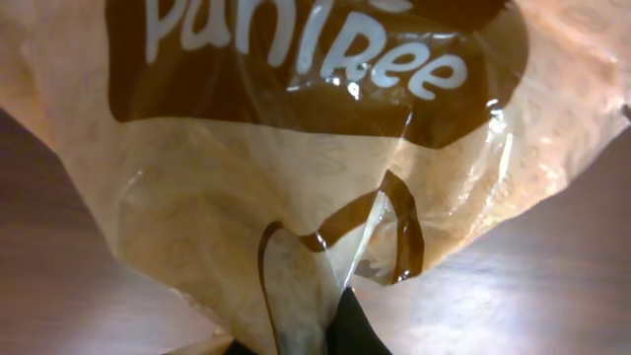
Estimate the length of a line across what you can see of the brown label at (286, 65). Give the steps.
Actual size ≈ 26.8 cm
Edges: (110, 51), (497, 82)
Size in pixels = √((497 - 110)² + (82 - 51)²) = 388 px
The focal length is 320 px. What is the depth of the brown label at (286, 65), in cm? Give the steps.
Distance from the camera = focal length × actual size / size in pixels = 320 × 26.8 / 388 = 22.1 cm
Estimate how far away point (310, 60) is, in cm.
21.7
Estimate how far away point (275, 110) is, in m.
0.22
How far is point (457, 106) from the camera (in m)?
0.24
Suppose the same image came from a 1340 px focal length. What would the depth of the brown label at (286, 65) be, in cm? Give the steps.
Distance from the camera = focal length × actual size / size in pixels = 1340 × 26.8 / 388 = 92.6 cm
